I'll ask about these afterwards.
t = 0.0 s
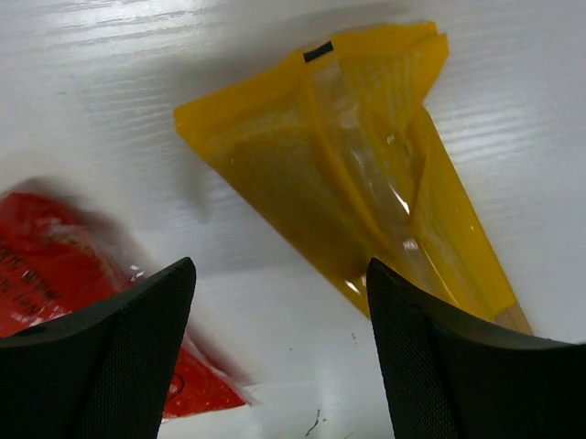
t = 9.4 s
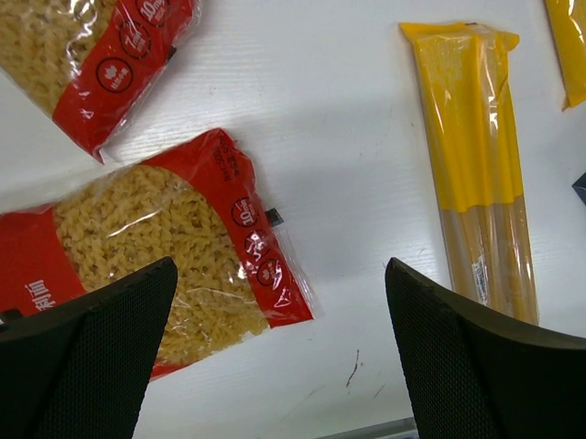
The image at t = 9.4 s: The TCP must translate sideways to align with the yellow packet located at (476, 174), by 15.4cm to the right.
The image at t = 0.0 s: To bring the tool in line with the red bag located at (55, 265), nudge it left.
